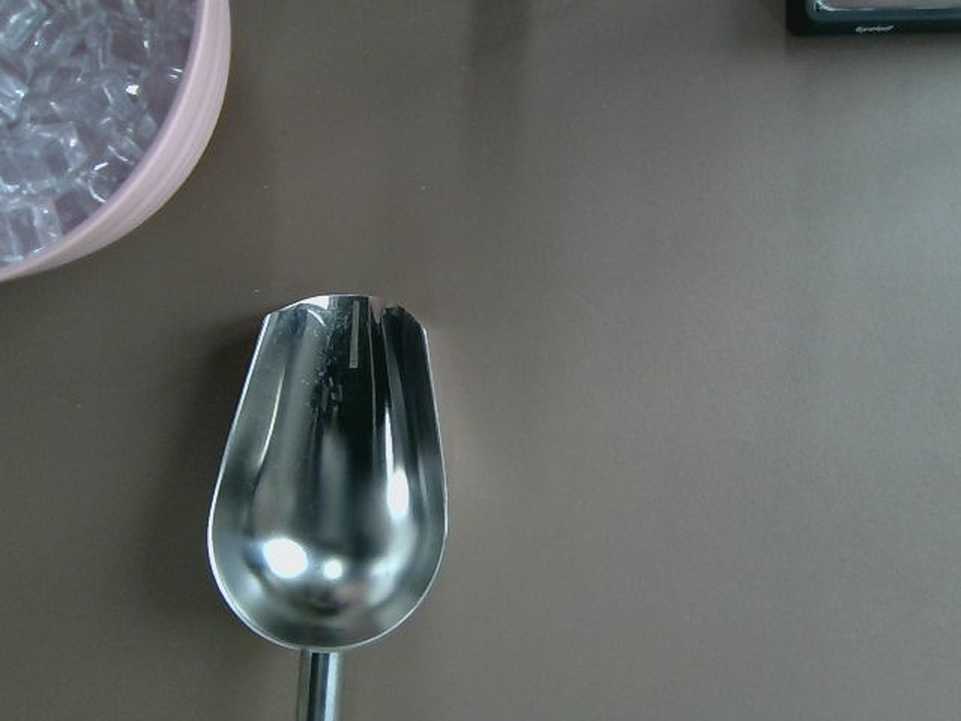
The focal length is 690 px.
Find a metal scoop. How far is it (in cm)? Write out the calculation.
Pixel: (328, 526)
Edges: (298, 648), (381, 302)
Apparent size = √((381 - 298)² + (648 - 302)²) = 356 px
Physical size ≈ 15.0 cm
Depth = focal length · physical size / apparent size = 690 · 15.0 / 356 = 29.1 cm
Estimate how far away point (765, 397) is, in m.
0.321
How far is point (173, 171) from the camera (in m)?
0.246
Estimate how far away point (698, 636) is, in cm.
32.7
